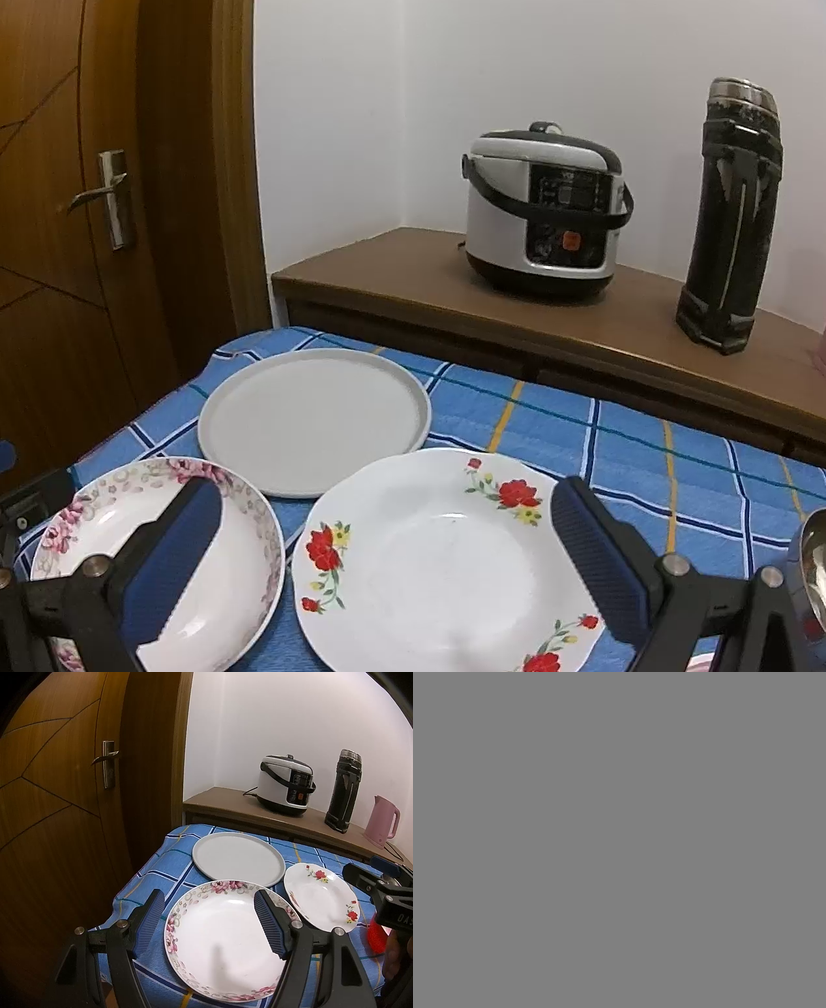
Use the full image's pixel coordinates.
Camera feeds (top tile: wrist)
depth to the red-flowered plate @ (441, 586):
19.6 cm.
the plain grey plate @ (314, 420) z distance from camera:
33.5 cm.
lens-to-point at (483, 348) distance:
44.7 cm.
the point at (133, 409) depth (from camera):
56.2 cm.
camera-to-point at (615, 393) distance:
38.6 cm.
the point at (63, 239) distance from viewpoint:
39.6 cm.
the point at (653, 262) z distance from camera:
66.1 cm.
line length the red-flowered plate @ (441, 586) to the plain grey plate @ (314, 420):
18.7 cm.
